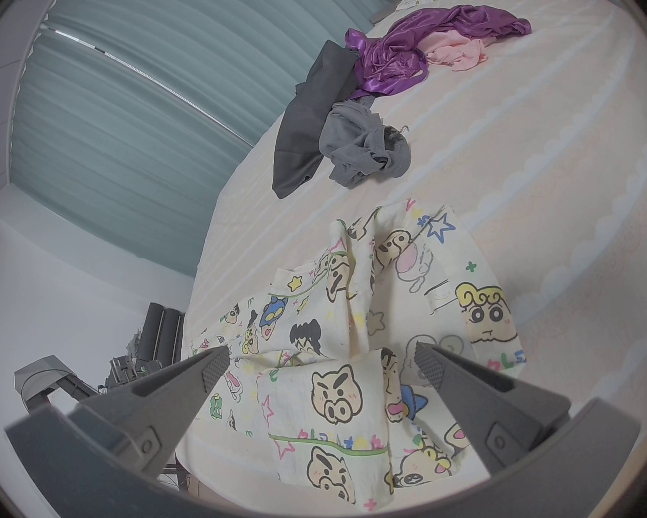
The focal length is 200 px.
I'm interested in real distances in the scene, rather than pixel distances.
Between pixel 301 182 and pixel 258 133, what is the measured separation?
48.82 inches

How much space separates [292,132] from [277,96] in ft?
3.93

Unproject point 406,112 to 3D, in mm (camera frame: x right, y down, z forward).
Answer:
(124, -212, 233)

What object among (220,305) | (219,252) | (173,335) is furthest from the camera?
(173,335)

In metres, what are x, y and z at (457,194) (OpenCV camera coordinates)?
(0.118, -0.055, 0.149)

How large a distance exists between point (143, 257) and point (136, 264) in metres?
0.12

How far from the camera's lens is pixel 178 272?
197.3cm

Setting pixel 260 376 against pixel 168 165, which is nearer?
pixel 260 376

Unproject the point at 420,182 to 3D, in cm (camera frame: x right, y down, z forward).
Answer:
(9.9, -7.7, 18.1)

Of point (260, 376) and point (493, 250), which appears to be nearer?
point (493, 250)

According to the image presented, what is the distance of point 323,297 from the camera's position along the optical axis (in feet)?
0.50

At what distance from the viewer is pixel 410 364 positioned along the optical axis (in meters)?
0.13

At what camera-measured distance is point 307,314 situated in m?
0.16

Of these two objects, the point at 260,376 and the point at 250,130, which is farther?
the point at 250,130

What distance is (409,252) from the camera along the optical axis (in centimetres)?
16.5

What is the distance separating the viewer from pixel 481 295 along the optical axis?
111 millimetres

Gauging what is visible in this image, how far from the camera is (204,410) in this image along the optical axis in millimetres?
276

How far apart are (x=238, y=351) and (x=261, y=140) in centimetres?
109.7

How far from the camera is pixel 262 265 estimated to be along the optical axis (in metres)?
0.35

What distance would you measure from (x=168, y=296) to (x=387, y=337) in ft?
7.75

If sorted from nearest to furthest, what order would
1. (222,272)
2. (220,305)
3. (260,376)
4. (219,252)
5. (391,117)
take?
(260,376)
(391,117)
(220,305)
(222,272)
(219,252)

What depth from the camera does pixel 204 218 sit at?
166.6 cm

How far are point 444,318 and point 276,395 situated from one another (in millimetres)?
152
